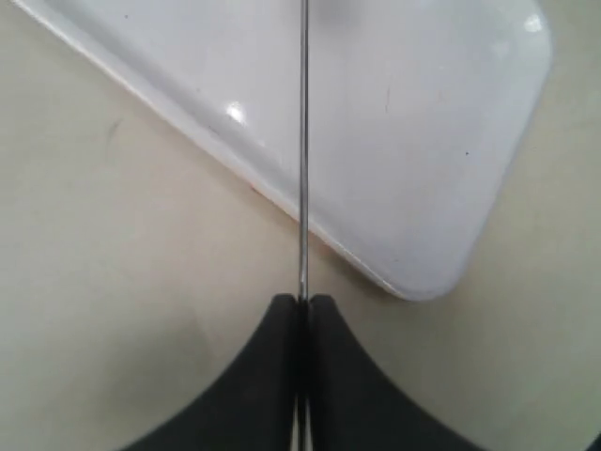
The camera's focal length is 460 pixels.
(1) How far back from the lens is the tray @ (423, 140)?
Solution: Approximately 0.221 m
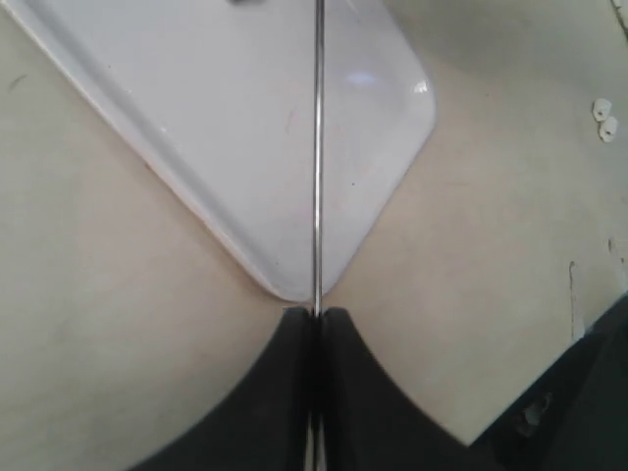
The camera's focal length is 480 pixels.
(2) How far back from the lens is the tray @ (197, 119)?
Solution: Approximately 0.215 m
